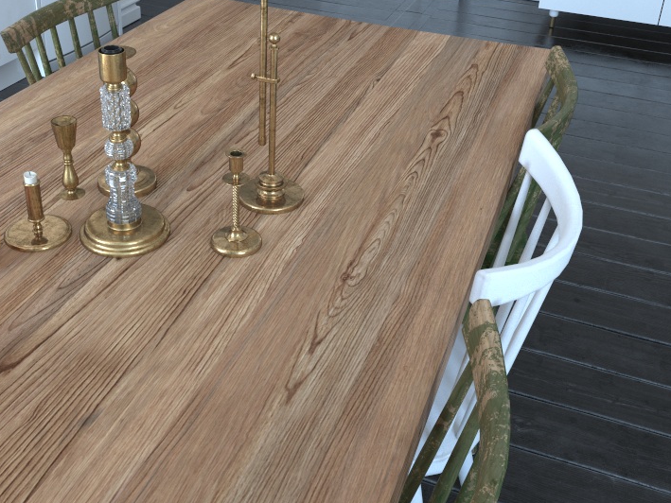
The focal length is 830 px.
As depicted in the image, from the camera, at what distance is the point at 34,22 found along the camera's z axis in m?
1.83

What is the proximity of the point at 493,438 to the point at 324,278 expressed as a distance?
1.42 feet

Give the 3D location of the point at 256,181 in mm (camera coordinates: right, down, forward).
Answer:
(-132, -119, 1394)

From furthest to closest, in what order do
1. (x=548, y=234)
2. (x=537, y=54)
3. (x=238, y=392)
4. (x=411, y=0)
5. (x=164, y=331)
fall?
(x=411, y=0) → (x=548, y=234) → (x=537, y=54) → (x=164, y=331) → (x=238, y=392)

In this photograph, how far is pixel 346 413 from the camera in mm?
1007

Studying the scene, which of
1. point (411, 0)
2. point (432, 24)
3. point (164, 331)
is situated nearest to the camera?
point (164, 331)

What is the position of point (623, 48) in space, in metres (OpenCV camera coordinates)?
(1.48, -1.04, 4.25)

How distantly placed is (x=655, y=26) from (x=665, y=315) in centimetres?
273

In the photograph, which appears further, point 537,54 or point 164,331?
point 537,54

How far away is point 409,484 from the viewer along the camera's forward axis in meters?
1.12

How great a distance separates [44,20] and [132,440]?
4.16 ft

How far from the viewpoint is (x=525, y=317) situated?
48.9 inches

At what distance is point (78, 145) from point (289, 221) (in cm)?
47

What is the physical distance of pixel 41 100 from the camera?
1680mm

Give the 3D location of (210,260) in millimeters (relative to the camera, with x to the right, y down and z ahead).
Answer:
(-188, 13, 1255)

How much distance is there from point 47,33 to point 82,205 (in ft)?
8.01

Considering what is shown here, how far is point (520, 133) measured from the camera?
65.7 inches

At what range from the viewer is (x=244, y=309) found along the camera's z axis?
1162mm

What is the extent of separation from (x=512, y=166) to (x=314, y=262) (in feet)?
1.65

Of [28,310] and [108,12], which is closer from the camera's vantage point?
[28,310]

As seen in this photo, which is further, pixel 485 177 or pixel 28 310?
pixel 485 177

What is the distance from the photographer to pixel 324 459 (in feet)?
3.11

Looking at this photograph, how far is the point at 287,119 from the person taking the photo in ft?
5.51
